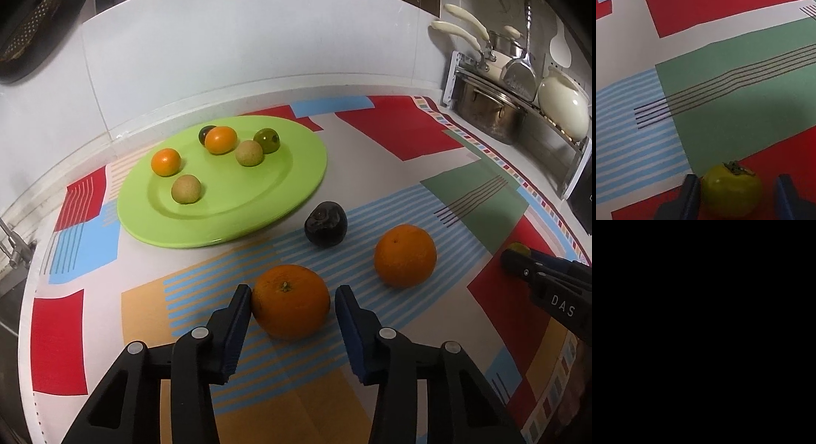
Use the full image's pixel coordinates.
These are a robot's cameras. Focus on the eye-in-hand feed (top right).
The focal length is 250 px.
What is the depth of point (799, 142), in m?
0.147
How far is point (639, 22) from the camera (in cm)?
24.5
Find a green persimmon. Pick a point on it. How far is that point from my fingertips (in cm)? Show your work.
Where the fingertips would meet: at (739, 182), depth ≈ 12.9 cm
Green persimmon: at (730, 190), depth ≈ 10.8 cm
Forward = object depth − fingertip depth = 10.8 − 12.9 = -2.1 cm
Right of the fingertips ≈ -0.4 cm
Down from the fingertips ≈ -0.2 cm
Distance = √(forward² + right² + down²) = √((-2.1)² + (-0.4)² + (-0.2)²) = 2.1 cm
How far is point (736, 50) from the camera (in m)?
0.202
